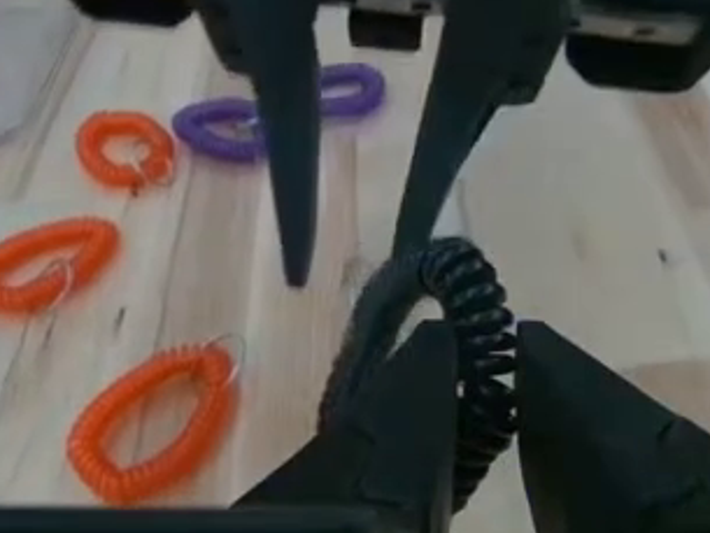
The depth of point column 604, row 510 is 2.7in.
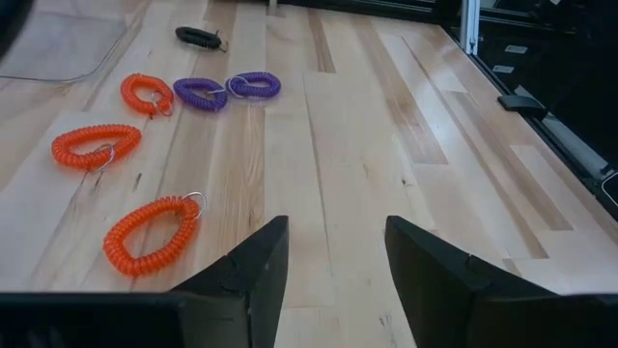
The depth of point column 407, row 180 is 11.3in.
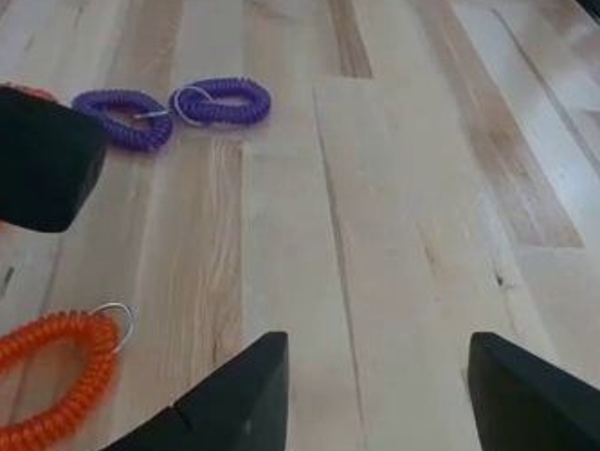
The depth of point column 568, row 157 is 14.5in.
